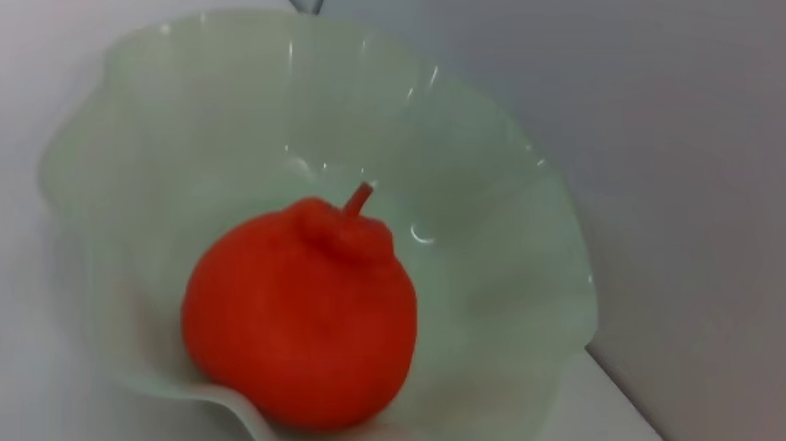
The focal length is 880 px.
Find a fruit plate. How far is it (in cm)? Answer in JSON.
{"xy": [221, 116], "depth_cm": 37.4}
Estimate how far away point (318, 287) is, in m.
0.305
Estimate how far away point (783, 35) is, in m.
0.301
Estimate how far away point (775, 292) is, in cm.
34.1
